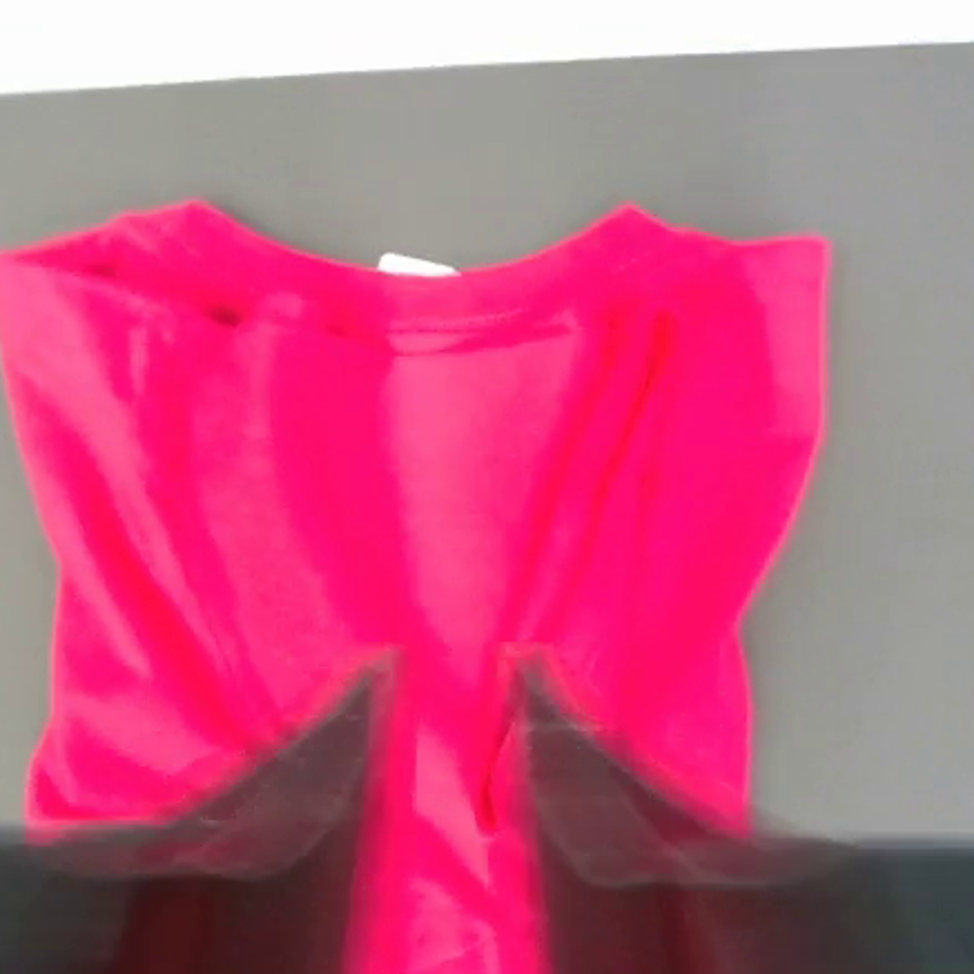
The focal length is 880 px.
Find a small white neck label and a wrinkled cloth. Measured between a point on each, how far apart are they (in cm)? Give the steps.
Small white neck label: pixel (397, 266), depth ≈ 28.6 cm
Wrinkled cloth: pixel (308, 466), depth ≈ 27.4 cm
Offset across the image ≈ 7.2 cm
Depth offset = 28.6 − 27.4 = 1.2 cm
Distance = √(offset across the image² + depth offset²) = √(7.2² + 1.2²) = 7.3 cm
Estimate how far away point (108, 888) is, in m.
0.032
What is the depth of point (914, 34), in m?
0.283
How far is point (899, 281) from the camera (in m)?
0.277
